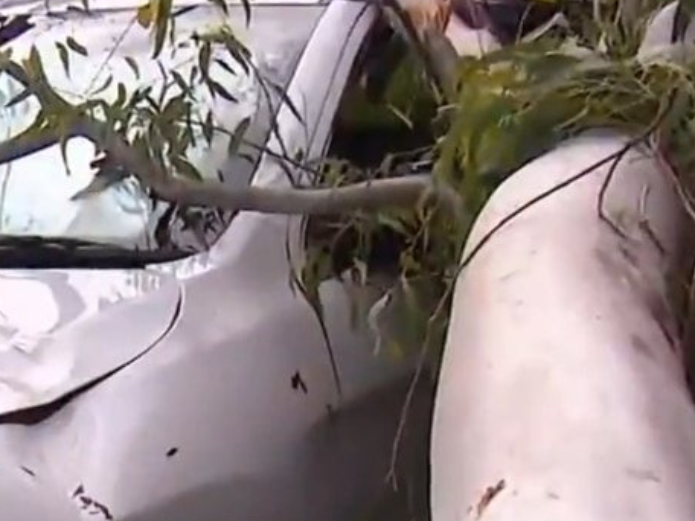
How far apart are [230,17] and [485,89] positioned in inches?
56.1

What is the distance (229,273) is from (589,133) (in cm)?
115

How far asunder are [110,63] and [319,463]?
97 cm

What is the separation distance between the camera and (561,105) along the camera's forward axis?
7.26ft

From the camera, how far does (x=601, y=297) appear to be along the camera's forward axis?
162cm

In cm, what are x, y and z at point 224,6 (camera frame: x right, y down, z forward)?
(-23, -47, 359)

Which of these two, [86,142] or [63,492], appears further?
[86,142]

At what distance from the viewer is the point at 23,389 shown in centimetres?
270

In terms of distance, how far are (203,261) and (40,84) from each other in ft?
1.28

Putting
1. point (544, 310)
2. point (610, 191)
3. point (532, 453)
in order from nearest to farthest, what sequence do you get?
1. point (532, 453)
2. point (544, 310)
3. point (610, 191)

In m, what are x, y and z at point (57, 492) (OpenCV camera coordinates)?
(-0.39, 0.32, 2.61)

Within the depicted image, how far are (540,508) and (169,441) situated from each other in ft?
5.28

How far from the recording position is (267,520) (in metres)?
2.94

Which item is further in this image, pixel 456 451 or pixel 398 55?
pixel 398 55

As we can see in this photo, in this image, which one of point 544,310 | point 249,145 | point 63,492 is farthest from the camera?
point 249,145

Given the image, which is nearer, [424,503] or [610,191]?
[610,191]

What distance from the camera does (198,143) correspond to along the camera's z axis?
339 cm

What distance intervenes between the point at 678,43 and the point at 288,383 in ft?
3.40

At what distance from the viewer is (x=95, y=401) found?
9.03 ft

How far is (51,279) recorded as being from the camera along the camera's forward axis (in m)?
3.11

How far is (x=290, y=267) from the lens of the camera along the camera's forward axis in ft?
10.8

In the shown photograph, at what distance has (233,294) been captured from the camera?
10.3ft

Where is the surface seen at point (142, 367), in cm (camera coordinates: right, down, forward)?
(-30, 16, 285)
